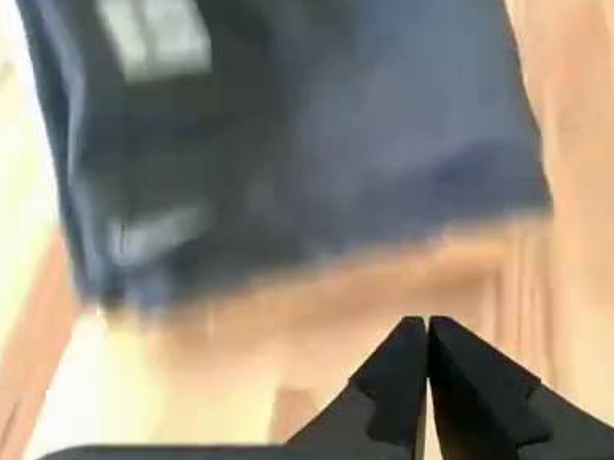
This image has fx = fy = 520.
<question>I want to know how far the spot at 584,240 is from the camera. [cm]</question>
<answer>26.1</answer>
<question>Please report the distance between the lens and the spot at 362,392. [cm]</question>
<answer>7.0</answer>
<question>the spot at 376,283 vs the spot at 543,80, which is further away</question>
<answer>spot at 543,80</answer>
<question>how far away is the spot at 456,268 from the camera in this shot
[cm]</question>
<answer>25.4</answer>
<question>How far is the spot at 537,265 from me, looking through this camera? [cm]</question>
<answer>25.4</answer>
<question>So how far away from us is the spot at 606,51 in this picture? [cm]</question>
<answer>33.1</answer>
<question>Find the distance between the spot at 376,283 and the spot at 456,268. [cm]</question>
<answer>4.2</answer>
